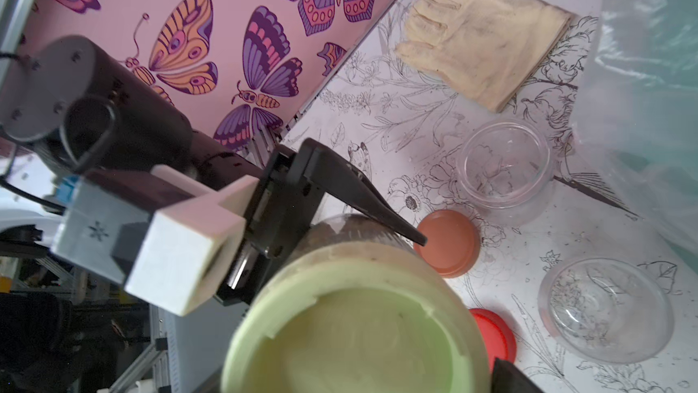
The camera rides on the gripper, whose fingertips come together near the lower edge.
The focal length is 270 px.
Must the end effector translate rightward to align with the red lid at column 493, row 338? Answer: Yes
the move, not forward, that aims the claw at the pale green lid at column 356, row 376, in cm? Answer: Left by 0.3 cm, up by 0.5 cm
Tell me the along-axis distance from the gripper's tips to the red lid at column 493, row 338. Measure in cm. Answer: 14.6 cm
Does the brown lid at column 449, row 241 lie left or right of the jaws? Answer: Right
Would moving the gripper 10 cm in its pointing direction leave it still before the brown lid at column 449, row 241? Answer: Yes
